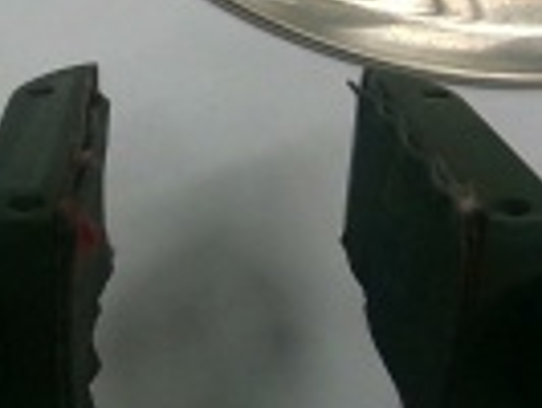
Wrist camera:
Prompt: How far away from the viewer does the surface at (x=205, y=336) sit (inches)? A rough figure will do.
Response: 5 inches.

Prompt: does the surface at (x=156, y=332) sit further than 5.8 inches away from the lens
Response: no

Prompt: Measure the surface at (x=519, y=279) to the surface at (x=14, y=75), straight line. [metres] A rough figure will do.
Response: The distance is about 0.09 metres.

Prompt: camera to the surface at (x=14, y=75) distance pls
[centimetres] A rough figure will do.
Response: The surface at (x=14, y=75) sits about 13 centimetres away.

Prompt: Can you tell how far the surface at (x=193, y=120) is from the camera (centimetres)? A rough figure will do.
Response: Looks like 13 centimetres.

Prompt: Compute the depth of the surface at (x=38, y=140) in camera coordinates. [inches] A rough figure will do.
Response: 3 inches or so.

